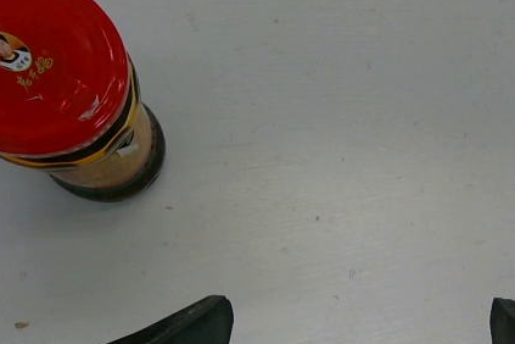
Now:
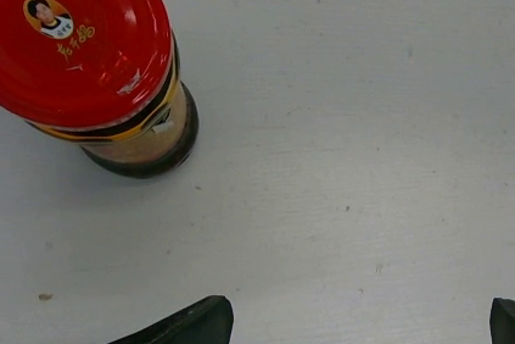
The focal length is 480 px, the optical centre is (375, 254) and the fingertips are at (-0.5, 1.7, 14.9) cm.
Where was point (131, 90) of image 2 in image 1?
[92, 115]
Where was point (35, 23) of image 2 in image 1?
out of view
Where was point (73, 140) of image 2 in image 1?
[39, 167]
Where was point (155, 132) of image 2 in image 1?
[119, 155]
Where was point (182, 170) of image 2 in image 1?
[151, 191]
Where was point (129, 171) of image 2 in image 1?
[99, 195]
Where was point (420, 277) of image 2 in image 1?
[393, 281]
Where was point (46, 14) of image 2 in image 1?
[5, 48]
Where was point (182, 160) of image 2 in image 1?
[150, 182]
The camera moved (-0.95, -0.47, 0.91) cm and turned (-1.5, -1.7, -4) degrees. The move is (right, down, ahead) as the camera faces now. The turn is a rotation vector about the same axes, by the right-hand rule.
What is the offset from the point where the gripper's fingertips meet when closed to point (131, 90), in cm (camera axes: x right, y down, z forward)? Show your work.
Match in image 1: (92, 115)
Lens distortion: too large to triangulate
Depth ≈ 16.3 cm
Right of the camera ≈ -8.4 cm
Down from the camera ≈ -5.7 cm
Offset = (right, down, depth) − fingertips = (-8.4, -5.7, 16.3) − (-0.5, 1.7, 14.9) = (-7.9, -7.4, 1.4) cm
If I closed now, would that point be between the fingertips? no
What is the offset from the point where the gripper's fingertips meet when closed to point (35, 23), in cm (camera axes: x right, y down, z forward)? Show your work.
Match in image 1: out of view, so can't triangulate
Depth ≈ 15.4 cm
Right of the camera ≈ -11.1 cm
Down from the camera ≈ -7.5 cm
Offset = (right, down, depth) − fingertips = (-11.1, -7.5, 15.4) − (-0.5, 1.7, 14.9) = (-10.6, -9.2, 0.5) cm
If I closed now, would that point be between the fingertips? no
